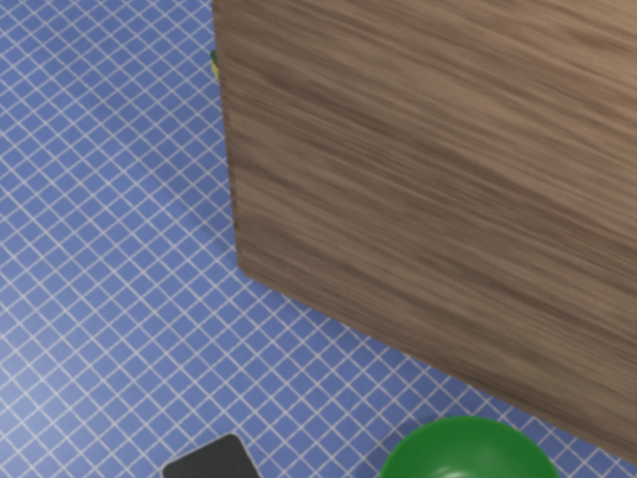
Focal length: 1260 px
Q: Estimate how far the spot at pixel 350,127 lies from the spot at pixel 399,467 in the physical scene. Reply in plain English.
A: The spot at pixel 350,127 lies at a distance from the spot at pixel 399,467 of about 29.0 centimetres.
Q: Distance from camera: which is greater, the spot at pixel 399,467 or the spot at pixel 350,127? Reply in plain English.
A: Out of the spot at pixel 399,467 and the spot at pixel 350,127, the one further from the camera is the spot at pixel 399,467.
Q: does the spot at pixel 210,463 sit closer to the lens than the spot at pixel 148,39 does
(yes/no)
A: yes
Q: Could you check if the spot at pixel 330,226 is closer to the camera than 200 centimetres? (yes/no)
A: yes
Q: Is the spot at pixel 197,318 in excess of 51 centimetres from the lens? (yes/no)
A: yes
